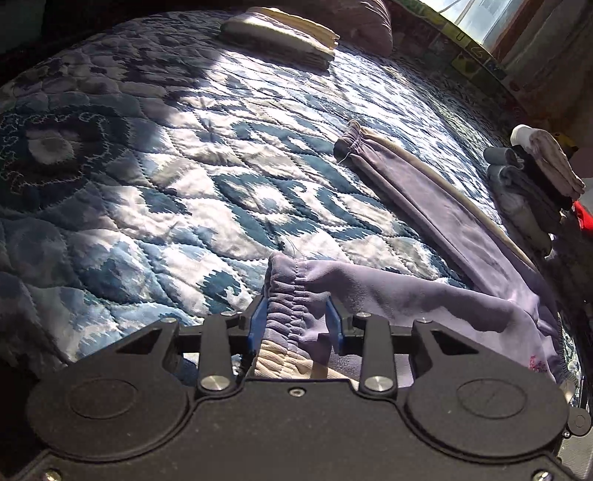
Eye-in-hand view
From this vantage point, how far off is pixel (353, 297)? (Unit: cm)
18.5 centimetres
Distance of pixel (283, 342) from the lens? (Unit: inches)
5.7 inches
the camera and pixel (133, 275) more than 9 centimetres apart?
Yes
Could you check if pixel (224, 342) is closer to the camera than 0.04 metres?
No
